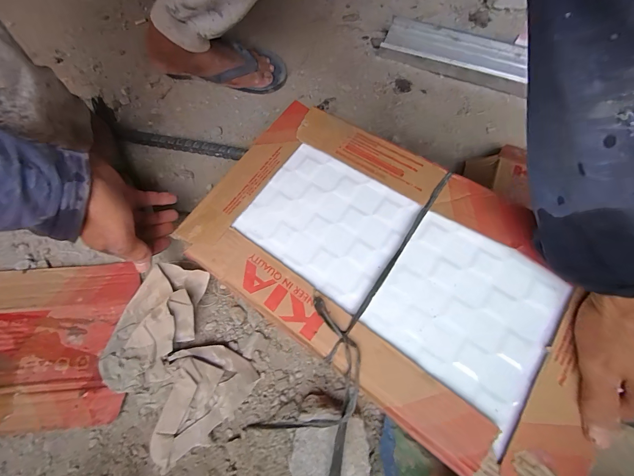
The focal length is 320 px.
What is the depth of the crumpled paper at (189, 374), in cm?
39.1
